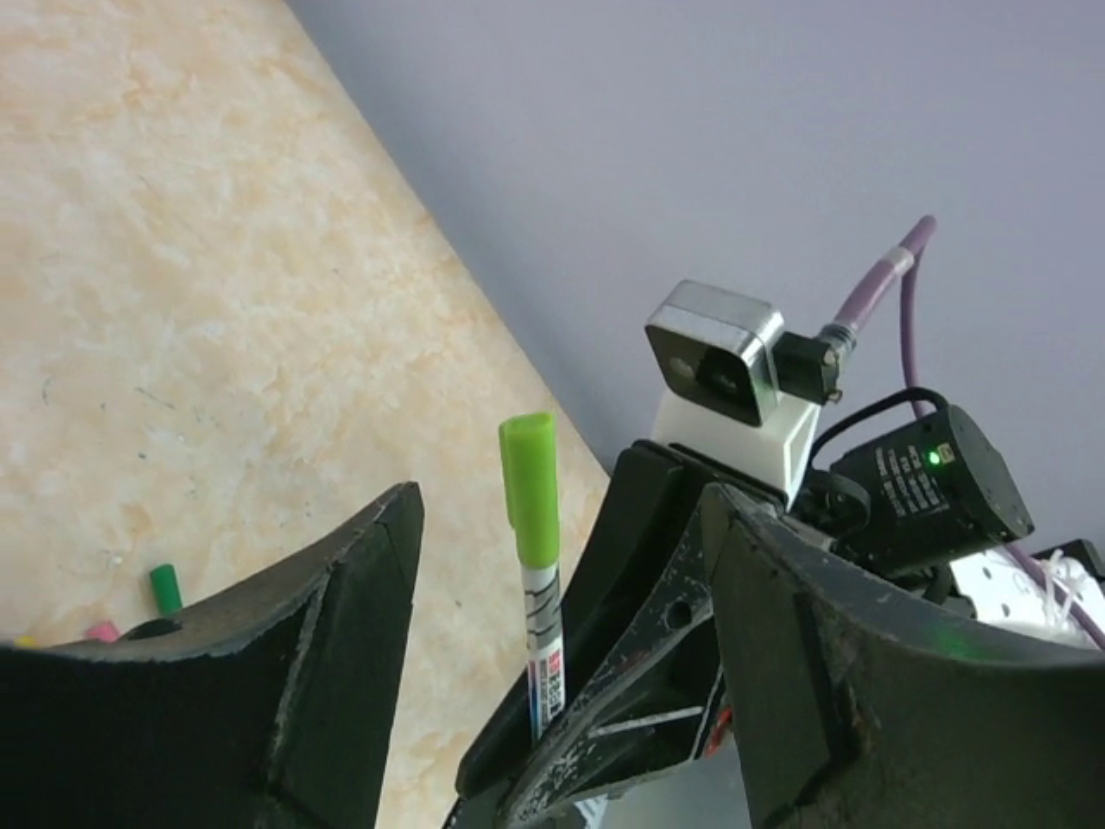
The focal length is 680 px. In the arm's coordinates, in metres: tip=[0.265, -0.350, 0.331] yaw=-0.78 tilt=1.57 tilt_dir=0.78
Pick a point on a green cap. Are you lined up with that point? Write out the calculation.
Green cap: pixel (527, 439)
Spot straight below the gripper: (93, 745)
Gap right in the image ≈ -0.010 m, after correcting for the viewing angle (in raw pixels, the point is right of the landing spot)
Gap up in the image ≈ 0.013 m
Image right, in the arm's axes = (cos(yaw), sin(yaw)) = (cos(-0.78), sin(-0.78)) = (0.711, -0.703)
Image up, in the arm's axes = (-sin(yaw), cos(yaw)) = (0.703, 0.711)
Move = gap right × image right + gap up × image up = -0.010 × (0.711, -0.703) + 0.013 × (0.703, 0.711) = (0.002, 0.016) m
Target = tip + move = (0.265, -0.350) + (0.002, 0.016) = (0.267, -0.334) m
Distance to move = √(0.002² + 0.016²) = 0.016 m
Lined up (within 0.02 m)? 0.016 < 0.02, so yes
